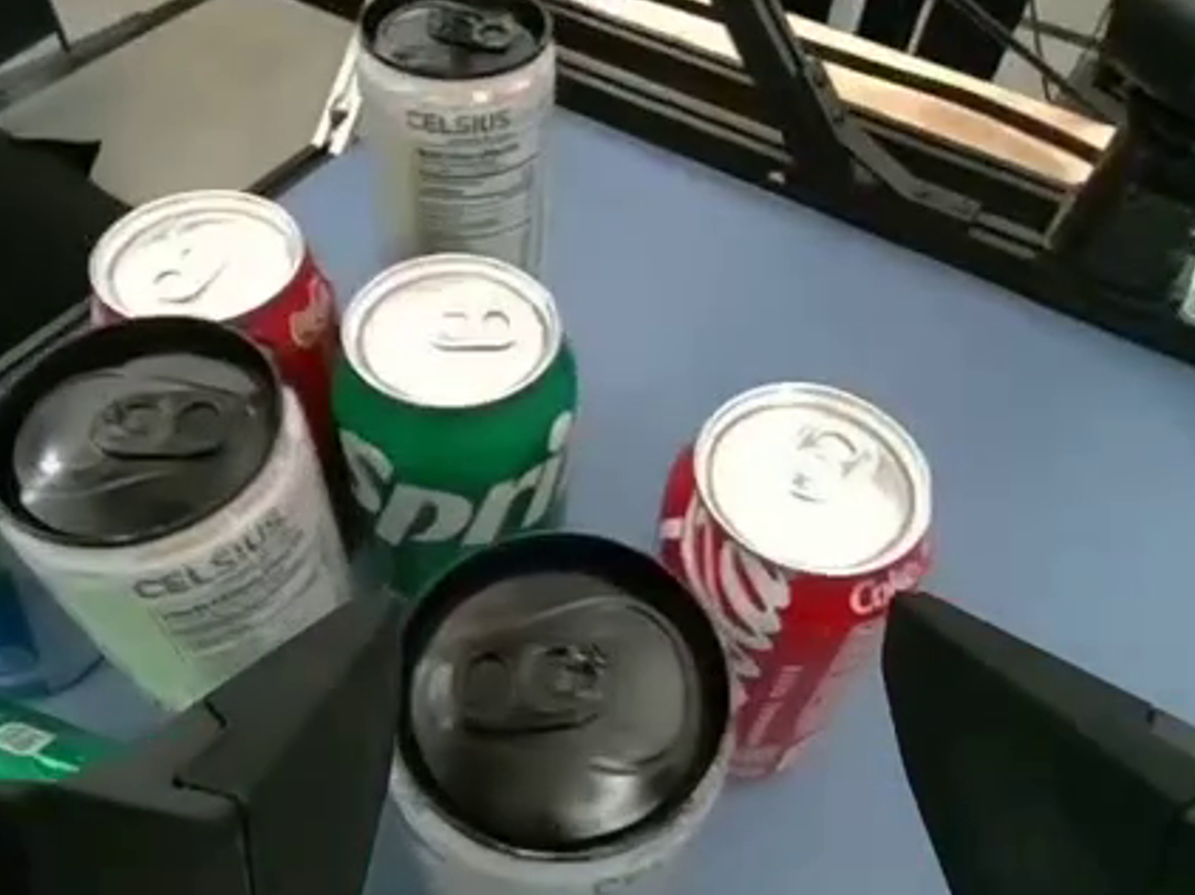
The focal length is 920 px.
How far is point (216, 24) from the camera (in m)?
1.974
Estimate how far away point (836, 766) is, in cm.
29.1
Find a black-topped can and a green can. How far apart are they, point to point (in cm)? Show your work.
Black-topped can: pixel (154, 491), depth ≈ 16.1 cm
Green can: pixel (457, 378), depth ≈ 22.3 cm
Gap across the image ≈ 5.3 cm
Depth gap = 22.3 − 16.1 = 6.2 cm
Total distance = √(gap across the image² + depth gap²) = √(5.3² + 6.2²) = 8.2 cm
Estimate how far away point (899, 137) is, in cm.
47.1
